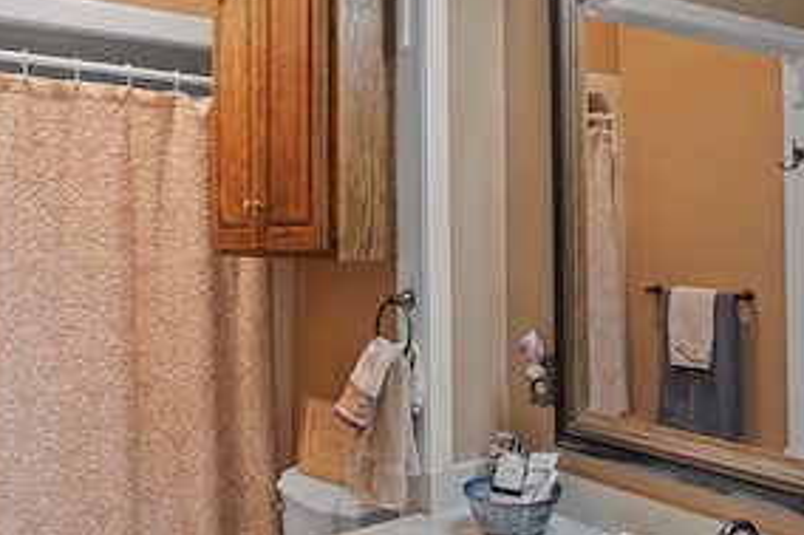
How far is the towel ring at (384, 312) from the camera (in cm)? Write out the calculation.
Edge pixels: (412, 288), (406, 353)
Physical span ≈ 15.0 cm
Span in pixels = √((412 - 406)² + (353 - 288)²) = 65 px
Focal length ≈ 820 px
Depth = focal length × physical span / span in pixels = 820 × 15.0 / 65 = 189.2 cm
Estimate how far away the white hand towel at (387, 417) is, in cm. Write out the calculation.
Edge pixels: (382, 339), (381, 509)
Physical span ≈ 38.0 cm
Span in pixels = √((382 - 381)² + (509 - 339)²) = 170 px
Depth = focal length × physical span / span in pixels = 820 × 38.0 / 170 = 183.3 cm
